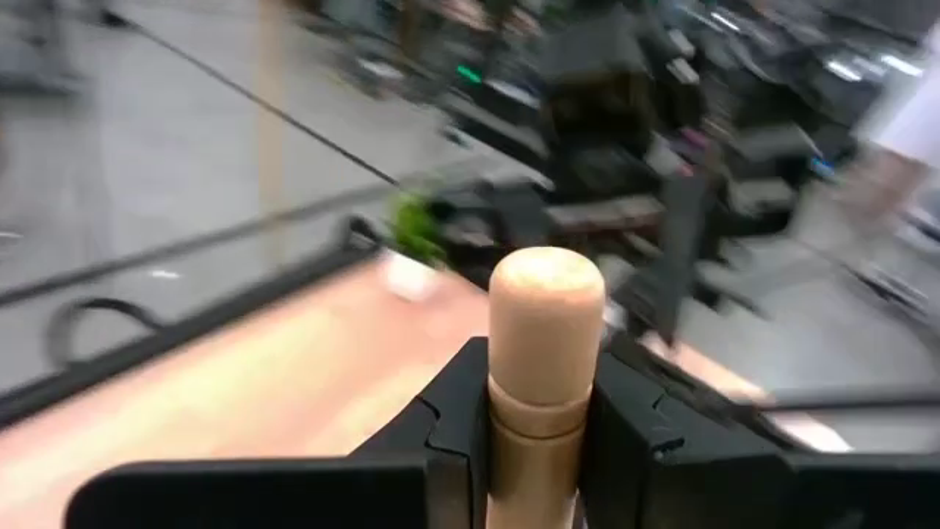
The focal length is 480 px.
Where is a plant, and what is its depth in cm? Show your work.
Location: (416, 240)
Edges: (404, 196), (424, 262)
Apparent size = sqrt((424 - 404)^2 + (262 - 196)^2) = 69 px
Actual size ≈ 8.5 cm
Distance = focal length * actual size / apparent size = 480 * 8.5 / 69 = 59.1 cm
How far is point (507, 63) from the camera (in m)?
1.011
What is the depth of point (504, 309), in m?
0.073
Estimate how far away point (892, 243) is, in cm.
429.8
